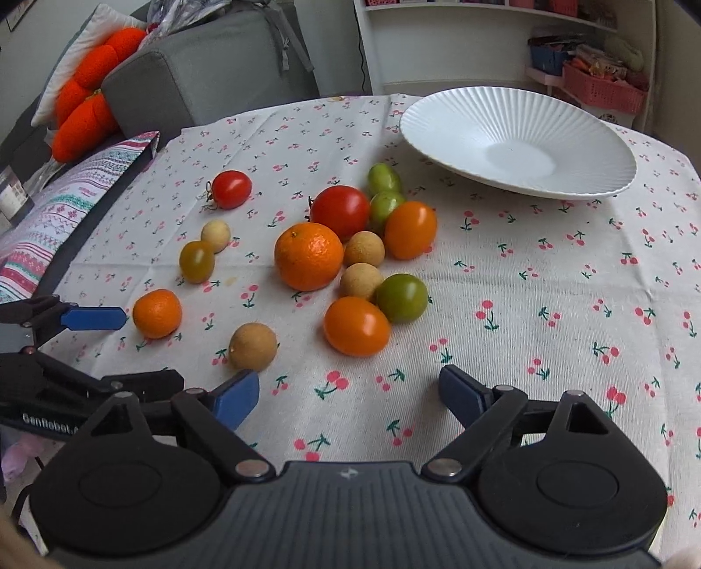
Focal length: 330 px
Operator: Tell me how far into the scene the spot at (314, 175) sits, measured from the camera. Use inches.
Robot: Depth: 11.4 in.
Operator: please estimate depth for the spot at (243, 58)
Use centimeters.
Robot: Approximately 56.2 cm.
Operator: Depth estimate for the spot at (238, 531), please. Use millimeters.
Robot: Its depth is about 39 mm.
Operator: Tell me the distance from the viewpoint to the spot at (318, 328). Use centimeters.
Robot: The spot at (318, 328) sits about 18.7 cm away.
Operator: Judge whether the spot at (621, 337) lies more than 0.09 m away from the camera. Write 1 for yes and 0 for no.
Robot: 1
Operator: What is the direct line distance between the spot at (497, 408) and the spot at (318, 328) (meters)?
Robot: My estimate is 0.123 m.
